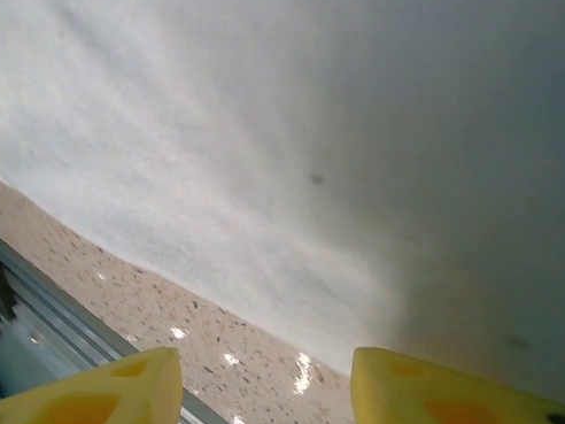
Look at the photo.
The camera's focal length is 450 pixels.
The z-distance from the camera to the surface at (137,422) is 64 mm.
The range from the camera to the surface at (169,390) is 83 mm.
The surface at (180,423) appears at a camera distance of 241 mm.
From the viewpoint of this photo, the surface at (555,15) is 64 mm away.
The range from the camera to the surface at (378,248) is 104 mm.
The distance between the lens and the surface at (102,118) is 142 mm.
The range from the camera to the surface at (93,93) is 140 mm.
